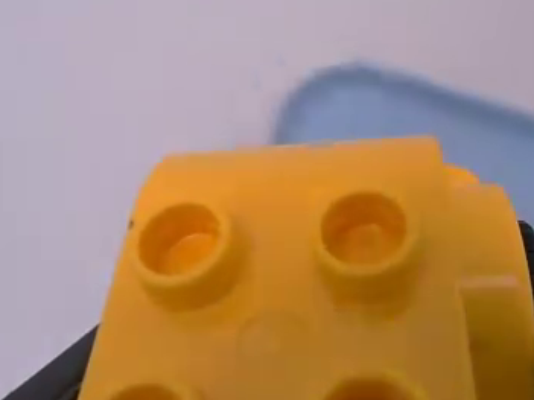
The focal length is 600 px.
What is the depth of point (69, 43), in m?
0.251
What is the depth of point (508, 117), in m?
0.264
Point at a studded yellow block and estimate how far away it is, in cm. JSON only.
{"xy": [318, 315], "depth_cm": 6.7}
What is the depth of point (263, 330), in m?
0.066
